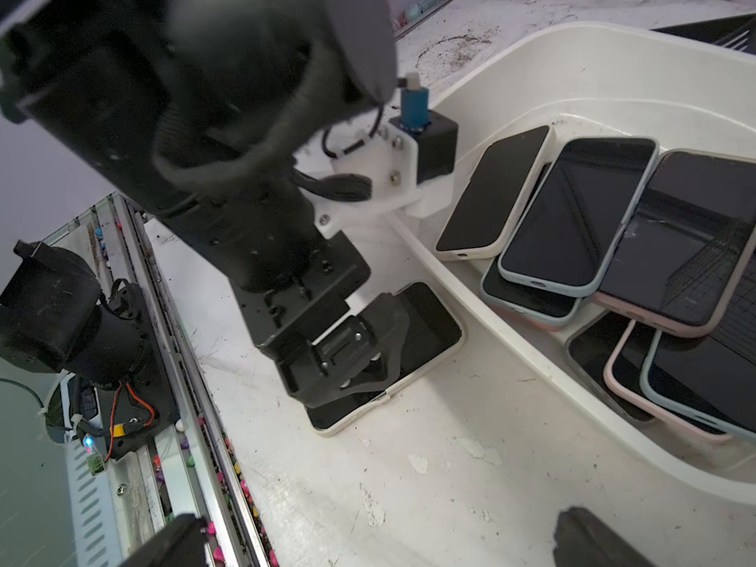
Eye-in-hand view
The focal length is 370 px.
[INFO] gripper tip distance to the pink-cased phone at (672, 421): 232 mm.
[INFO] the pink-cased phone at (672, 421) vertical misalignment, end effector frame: Down by 71 mm.
